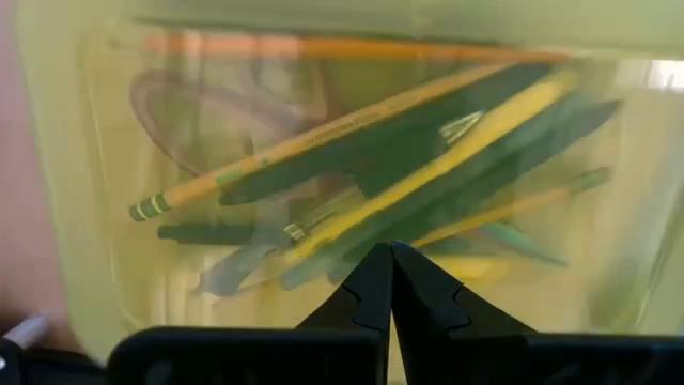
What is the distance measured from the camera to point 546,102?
0.529 ft

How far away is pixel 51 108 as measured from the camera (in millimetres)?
158

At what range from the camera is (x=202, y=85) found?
157 millimetres

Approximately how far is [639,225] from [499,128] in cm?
10.2

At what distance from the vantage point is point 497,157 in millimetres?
169

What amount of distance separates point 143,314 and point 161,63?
0.458 feet

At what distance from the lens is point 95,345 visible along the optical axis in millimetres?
202

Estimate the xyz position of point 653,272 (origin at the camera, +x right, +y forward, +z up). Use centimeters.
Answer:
(17.4, 19.3, -4.3)

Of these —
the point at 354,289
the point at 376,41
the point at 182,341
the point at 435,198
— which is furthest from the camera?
the point at 435,198

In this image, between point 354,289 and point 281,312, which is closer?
point 354,289

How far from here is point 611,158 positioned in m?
0.17

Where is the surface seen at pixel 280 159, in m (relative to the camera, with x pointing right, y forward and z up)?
(-0.031, 0.168, 0.017)

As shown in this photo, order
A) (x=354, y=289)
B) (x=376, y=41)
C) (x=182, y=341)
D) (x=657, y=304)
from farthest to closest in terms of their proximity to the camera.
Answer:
(x=657, y=304)
(x=376, y=41)
(x=354, y=289)
(x=182, y=341)

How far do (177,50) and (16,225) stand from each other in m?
0.12

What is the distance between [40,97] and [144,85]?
4.8 centimetres

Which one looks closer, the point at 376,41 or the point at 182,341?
the point at 182,341

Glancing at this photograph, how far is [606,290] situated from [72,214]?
0.961ft

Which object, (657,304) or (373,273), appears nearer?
(373,273)

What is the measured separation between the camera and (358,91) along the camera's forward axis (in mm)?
157

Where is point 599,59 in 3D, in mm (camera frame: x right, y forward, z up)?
(116, 156, 62)

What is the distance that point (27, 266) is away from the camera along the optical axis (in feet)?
0.60

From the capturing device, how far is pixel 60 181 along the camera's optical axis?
170 millimetres

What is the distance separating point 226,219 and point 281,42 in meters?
0.09
